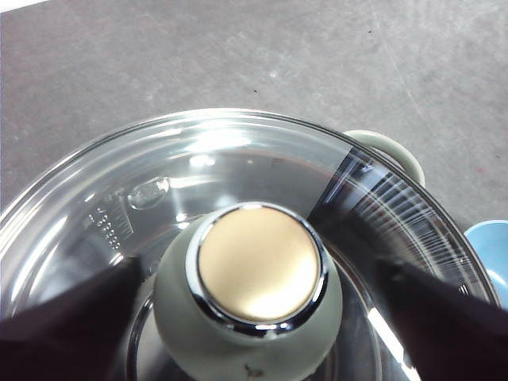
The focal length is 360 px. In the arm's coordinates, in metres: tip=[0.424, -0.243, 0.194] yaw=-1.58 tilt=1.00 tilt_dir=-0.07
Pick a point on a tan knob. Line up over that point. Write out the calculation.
Tan knob: at (258, 259)
Where the gripper would land: (259, 263)
Gap right in the picture: about -0.002 m
Gap up in the picture: about -0.006 m
Picture right, in the arm's axes = (cos(yaw), sin(yaw)) = (cos(-1.58), sin(-1.58)) = (-0.009, -1.000)
Picture up, in the arm's axes = (-sin(yaw), cos(yaw)) = (1.000, -0.009)
Move = gap right * picture right + gap up * picture up = -0.002 * (-0.009, -1.000) + (-0.006) * (1.000, -0.009) = (-0.006, 0.002) m
New position = tip + move = (0.424, -0.243) + (-0.006, 0.002) = (0.418, -0.241) m
Length of the move = sqrt((-0.006)^2 + 0.002^2) = 0.006 m
Lined up already (within 0.02 m)? 0.006 < 0.02, so yes
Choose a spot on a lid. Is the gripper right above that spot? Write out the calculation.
Lid: at (119, 198)
Where the gripper would land: (259, 263)
Gap right in the picture: about -0.072 m
Gap up in the picture: about 0.054 m
Picture right, in the arm's axes = (cos(yaw), sin(yaw)) = (cos(-1.58), sin(-1.58)) = (-0.009, -1.000)
Picture up, in the arm's axes = (-sin(yaw), cos(yaw)) = (1.000, -0.009)
Move = gap right * picture right + gap up * picture up = -0.072 * (-0.009, -1.000) + 0.054 * (1.000, -0.009) = (0.055, 0.072) m
New position = tip + move = (0.424, -0.243) + (0.055, 0.072) = (0.479, -0.171) m
Length of the move = sqrt(0.055^2 + 0.072^2) = 0.091 m
Lined up (within 0.02 m)? 0.091 >= 0.02, so no
